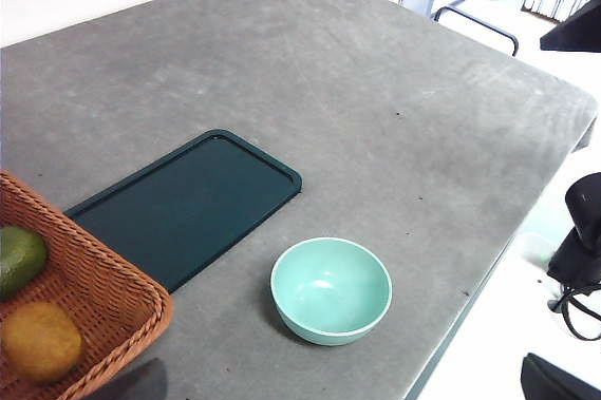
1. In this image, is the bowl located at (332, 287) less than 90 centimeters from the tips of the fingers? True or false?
true
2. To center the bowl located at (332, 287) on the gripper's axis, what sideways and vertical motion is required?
1.6 centimeters to the left, then 14.5 centimeters down
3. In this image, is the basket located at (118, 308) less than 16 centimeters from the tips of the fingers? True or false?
false
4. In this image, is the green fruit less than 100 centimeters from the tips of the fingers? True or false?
true
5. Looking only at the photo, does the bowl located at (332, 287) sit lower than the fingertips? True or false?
false
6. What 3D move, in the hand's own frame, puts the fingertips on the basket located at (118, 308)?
21.2 centimeters to the left, then 13.3 centimeters down, then 29.7 centimeters forward
